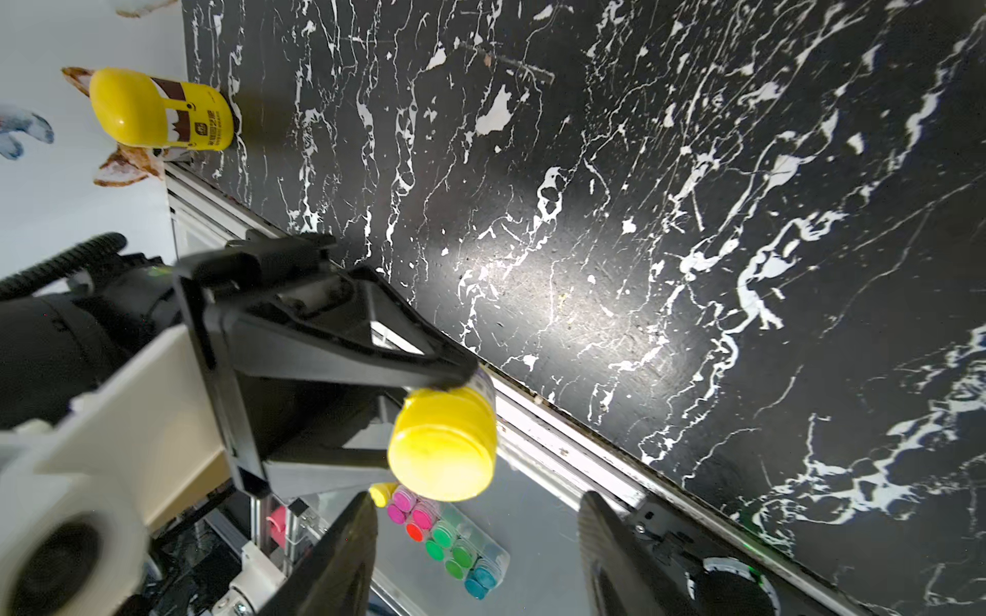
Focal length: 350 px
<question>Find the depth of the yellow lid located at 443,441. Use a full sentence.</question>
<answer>The distance between the camera and the yellow lid located at 443,441 comes out to 10.1 centimetres.</answer>
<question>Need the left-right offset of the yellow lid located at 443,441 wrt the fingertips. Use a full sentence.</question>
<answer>Measured left/right from the fingertips, the yellow lid located at 443,441 sits 1.1 centimetres left.</answer>
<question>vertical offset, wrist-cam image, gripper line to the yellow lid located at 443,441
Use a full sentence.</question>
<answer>On the wrist cam picture, the yellow lid located at 443,441 is away from where the fingers aim, vertically, by 1.2 centimetres up.</answer>
